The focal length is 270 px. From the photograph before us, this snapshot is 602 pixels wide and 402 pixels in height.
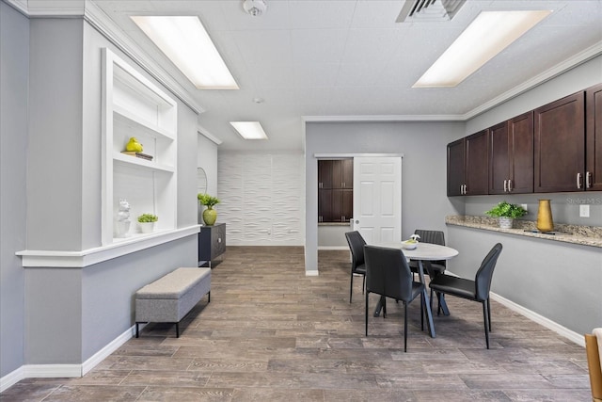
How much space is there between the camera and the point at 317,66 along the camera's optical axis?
9.68 feet

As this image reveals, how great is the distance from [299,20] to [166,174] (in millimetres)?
2344

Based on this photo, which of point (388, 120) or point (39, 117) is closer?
point (39, 117)

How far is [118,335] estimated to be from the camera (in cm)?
240

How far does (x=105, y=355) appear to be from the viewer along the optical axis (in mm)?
2256

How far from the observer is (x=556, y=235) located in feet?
9.01

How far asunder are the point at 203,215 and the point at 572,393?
17.4 feet

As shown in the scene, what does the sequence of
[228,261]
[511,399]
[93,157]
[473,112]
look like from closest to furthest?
1. [511,399]
2. [93,157]
3. [473,112]
4. [228,261]

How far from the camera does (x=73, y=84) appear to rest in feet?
6.70

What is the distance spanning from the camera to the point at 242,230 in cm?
779

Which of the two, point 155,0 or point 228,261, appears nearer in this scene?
point 155,0

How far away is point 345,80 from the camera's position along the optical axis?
10.8 ft

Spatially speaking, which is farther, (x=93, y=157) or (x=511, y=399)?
(x=93, y=157)

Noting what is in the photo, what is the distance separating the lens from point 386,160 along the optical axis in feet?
15.5

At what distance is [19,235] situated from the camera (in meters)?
1.96

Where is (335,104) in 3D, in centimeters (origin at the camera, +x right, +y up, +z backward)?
(53, 149, -411)

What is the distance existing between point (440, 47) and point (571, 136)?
1565 millimetres

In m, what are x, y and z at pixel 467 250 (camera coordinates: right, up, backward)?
(2.61, -0.78, -4.16)

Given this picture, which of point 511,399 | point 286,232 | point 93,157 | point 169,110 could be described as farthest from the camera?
point 286,232

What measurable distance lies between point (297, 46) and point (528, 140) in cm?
290

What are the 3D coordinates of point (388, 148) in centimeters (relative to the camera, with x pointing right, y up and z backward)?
(156, 94, -476)

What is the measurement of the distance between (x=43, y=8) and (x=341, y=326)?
3729 millimetres

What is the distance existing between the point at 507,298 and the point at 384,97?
3116 mm
